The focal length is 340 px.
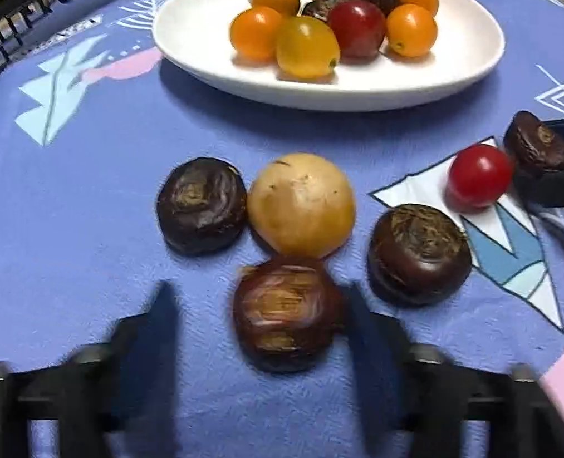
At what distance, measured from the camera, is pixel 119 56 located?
24.1 centimetres

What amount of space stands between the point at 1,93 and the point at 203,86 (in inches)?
10.11

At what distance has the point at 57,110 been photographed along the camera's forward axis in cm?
21.2

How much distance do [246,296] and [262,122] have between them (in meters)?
0.105

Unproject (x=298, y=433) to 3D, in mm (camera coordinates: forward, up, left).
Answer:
(102, -70, -7)

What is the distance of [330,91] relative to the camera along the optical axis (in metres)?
0.136

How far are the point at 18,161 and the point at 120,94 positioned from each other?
9.1 cm

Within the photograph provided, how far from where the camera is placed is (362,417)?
0.103 metres

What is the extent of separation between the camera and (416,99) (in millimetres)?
147

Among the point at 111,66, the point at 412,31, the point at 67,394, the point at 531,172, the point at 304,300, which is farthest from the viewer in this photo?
the point at 111,66

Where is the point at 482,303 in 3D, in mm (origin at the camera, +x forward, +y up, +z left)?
(119, -31, -81)

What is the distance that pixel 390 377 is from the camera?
7.6 centimetres

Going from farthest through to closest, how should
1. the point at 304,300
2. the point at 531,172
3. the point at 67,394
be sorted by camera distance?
1. the point at 531,172
2. the point at 304,300
3. the point at 67,394

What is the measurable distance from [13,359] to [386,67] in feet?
0.861

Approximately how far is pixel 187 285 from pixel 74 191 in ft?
0.310

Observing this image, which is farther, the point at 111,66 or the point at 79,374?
the point at 111,66

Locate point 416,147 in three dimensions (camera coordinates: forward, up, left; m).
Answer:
(0.163, 0.041, -0.070)

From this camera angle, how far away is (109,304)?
0.428 feet

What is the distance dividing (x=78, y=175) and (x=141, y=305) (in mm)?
97

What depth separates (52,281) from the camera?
137 millimetres

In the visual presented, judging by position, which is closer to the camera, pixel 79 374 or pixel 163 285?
pixel 79 374

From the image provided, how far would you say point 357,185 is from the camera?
0.506 feet

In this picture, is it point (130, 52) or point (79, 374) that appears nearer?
point (79, 374)
